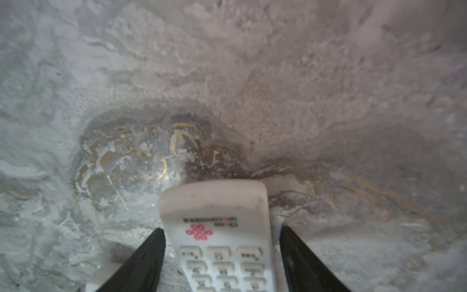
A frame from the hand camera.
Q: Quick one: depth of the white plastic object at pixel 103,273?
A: 0.118 meters
